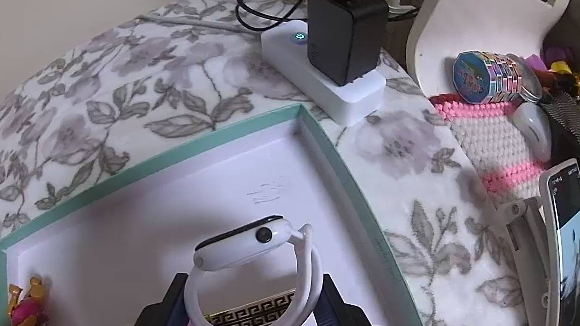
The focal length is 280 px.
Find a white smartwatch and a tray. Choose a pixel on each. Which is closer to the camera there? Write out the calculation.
White smartwatch: pixel (235, 247), depth ≈ 9.9 cm
Tray: pixel (109, 249), depth ≈ 19.2 cm
Compare the depths: 9.9 < 19.2
Answer: white smartwatch
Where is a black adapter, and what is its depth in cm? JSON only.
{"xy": [345, 29], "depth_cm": 14.0}
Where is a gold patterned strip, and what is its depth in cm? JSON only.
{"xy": [253, 316], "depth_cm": 14.3}
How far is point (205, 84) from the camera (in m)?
0.244
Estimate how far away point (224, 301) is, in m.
0.168
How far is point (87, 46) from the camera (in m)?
0.327
